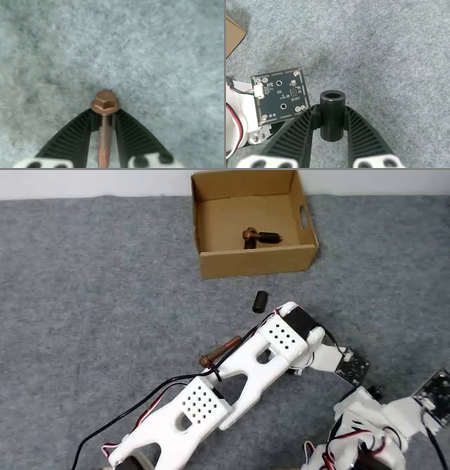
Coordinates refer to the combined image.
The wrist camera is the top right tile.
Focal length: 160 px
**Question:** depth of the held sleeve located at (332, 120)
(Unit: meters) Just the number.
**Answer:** 0.122

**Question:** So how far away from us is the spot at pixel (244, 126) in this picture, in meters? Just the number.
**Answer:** 0.143

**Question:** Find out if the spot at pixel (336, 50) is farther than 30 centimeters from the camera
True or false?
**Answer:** False

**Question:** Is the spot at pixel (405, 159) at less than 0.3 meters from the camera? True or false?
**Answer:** True

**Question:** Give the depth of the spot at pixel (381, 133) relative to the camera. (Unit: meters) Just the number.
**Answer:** 0.208

